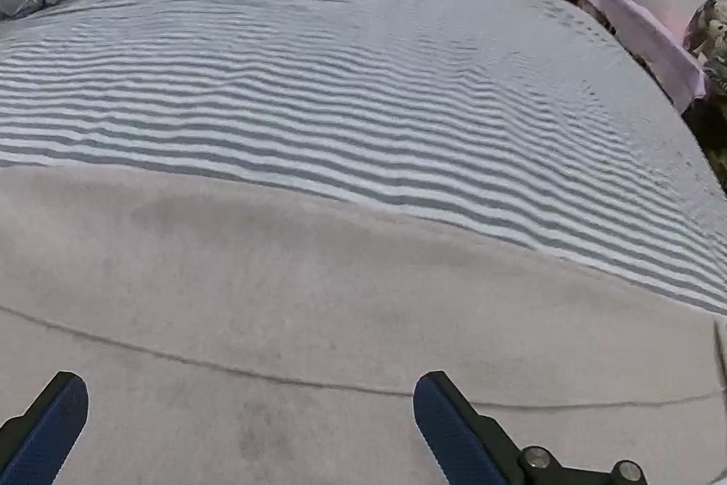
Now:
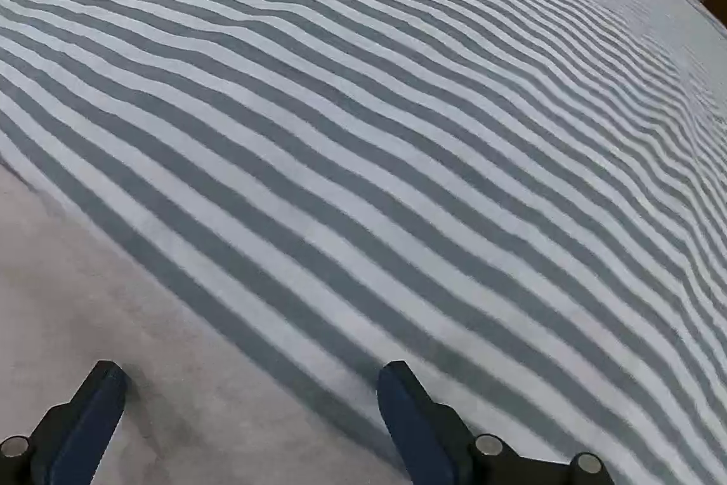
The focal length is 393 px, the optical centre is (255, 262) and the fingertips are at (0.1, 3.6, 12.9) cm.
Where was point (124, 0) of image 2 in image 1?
[133, 87]
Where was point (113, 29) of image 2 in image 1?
[127, 113]
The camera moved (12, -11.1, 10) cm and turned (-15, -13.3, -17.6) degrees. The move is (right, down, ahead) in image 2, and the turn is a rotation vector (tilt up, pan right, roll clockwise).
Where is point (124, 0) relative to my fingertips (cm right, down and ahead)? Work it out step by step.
Match in image 1: (133, 87)
Lens distortion: too large to triangulate
Depth ≈ 21.6 cm
Right of the camera ≈ -9.0 cm
Down from the camera ≈ -18.1 cm
From the fingertips = (right, down, depth) − fingertips = (-9.0, -18.1, 21.6) − (0.1, 3.6, 12.9) = (-9.1, -21.7, 8.7) cm
Is that point where the fingertips would close? no
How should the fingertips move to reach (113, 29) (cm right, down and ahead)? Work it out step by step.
Match in image 1: (127, 113)
Lens distortion: too large to triangulate
Depth ≈ 20.4 cm
Right of the camera ≈ -8.9 cm
Down from the camera ≈ -14.7 cm
From the fingertips = (right, down, depth) − fingertips = (-8.9, -14.7, 20.4) − (0.1, 3.6, 12.9) = (-9.0, -18.3, 7.5) cm
Is that point where the fingertips would close? no
